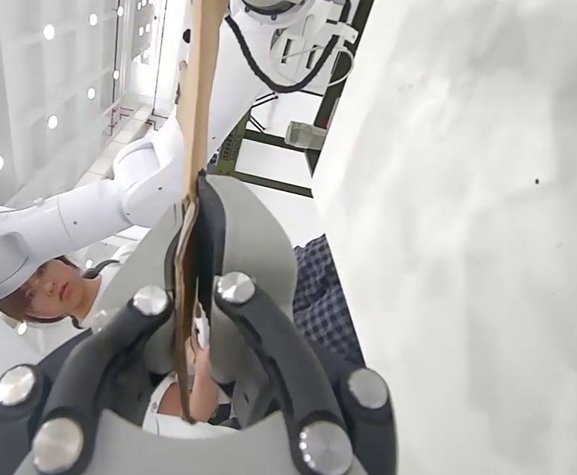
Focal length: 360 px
Determine whether pixel (405, 257) is located at a distance greater than 30 cm from the camera. Answer: yes
Which is closest to the camera between pixel (444, 278) and pixel (20, 212)? Reply in plain English. Answer: Checking pixel (444, 278) against pixel (20, 212), the one with less depth is pixel (444, 278).
How far is pixel (413, 448) located from pixel (356, 268)? Reply in plain English. Answer: The distance separating pixel (413, 448) and pixel (356, 268) is roughly 20 cm.
